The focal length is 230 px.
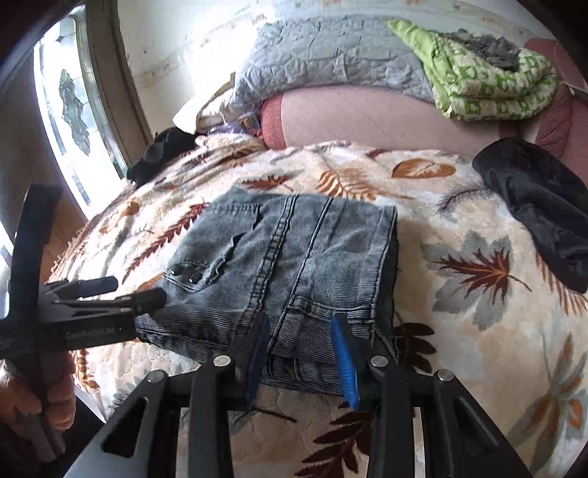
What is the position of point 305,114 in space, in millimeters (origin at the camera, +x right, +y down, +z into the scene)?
(19, -404, 538)

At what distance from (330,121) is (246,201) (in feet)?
1.399

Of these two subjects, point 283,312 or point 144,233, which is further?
point 144,233

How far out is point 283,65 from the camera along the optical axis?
0.453 metres

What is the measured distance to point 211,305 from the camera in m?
0.162

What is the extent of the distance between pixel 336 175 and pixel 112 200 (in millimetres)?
800

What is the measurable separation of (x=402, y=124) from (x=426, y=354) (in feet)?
1.781

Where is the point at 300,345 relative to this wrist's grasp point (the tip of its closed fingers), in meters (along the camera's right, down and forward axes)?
(0.000, 0.021, 0.014)

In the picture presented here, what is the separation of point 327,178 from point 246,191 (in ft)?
0.504

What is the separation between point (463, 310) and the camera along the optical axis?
0.168 metres

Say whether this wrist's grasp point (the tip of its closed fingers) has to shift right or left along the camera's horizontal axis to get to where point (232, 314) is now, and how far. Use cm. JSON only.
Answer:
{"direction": "left", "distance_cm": 4.8}

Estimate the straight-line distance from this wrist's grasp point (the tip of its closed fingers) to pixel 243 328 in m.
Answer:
0.042

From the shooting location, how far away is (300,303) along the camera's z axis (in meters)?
0.165

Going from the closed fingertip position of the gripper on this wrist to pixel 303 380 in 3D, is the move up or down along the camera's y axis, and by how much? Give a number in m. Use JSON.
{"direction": "down", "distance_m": 0.045}

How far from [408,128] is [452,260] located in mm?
427

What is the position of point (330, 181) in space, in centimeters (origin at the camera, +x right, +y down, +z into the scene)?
(5.5, -13.5, 37.1)

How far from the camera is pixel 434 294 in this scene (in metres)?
0.189

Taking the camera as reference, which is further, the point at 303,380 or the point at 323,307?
the point at 323,307

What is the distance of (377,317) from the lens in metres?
0.141

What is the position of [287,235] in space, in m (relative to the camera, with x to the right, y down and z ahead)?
(-0.010, -0.023, 0.216)

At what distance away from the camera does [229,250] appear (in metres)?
0.212

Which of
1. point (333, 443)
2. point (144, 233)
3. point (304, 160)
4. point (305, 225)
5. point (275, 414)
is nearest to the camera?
point (333, 443)

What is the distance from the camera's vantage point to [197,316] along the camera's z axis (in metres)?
0.153

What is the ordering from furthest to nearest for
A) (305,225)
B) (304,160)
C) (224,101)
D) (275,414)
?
(224,101) > (304,160) > (305,225) > (275,414)

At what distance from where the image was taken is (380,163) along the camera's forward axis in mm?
406

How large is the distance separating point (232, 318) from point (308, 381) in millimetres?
68

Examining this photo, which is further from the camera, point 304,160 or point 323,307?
point 304,160
